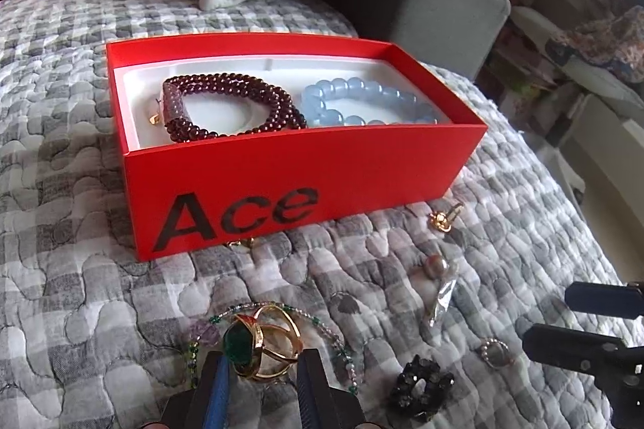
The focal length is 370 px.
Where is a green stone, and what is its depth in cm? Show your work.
Pixel: (239, 344)
Edge pixels: (238, 321), (238, 366)
Size in pixels = 366 - 321 = 45 px
Actual size ~ 1.6 cm
Distance from the camera = focal length * actual size / size in pixels = 370 * 1.6 / 45 = 13.2 cm
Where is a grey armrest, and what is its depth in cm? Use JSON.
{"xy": [427, 3], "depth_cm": 32.6}
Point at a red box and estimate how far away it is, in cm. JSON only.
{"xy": [197, 194], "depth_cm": 13.0}
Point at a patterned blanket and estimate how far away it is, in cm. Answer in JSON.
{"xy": [34, 333], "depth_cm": 12.0}
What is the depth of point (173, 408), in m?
0.09
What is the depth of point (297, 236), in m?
0.17
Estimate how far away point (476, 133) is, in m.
0.16
